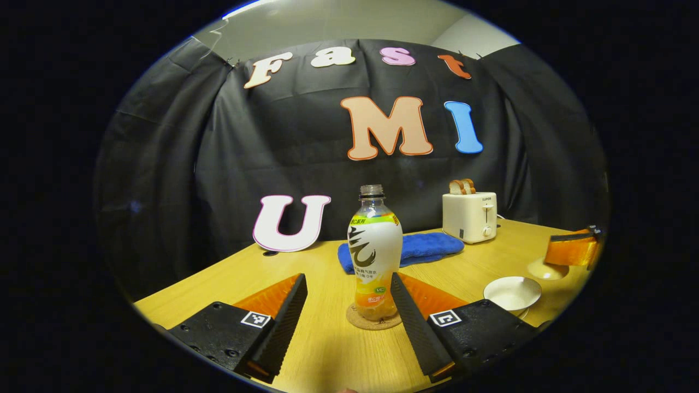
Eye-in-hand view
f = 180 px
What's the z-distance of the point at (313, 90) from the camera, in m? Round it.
About 0.69 m from the camera.

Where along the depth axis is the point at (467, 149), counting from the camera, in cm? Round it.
63 cm or so.

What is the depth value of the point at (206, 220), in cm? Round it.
Estimated at 59 cm.

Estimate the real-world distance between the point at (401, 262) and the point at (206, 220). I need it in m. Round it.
Straight line: 0.80 m.

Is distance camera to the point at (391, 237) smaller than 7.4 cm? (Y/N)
N

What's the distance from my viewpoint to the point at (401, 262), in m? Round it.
Depth: 0.37 m.

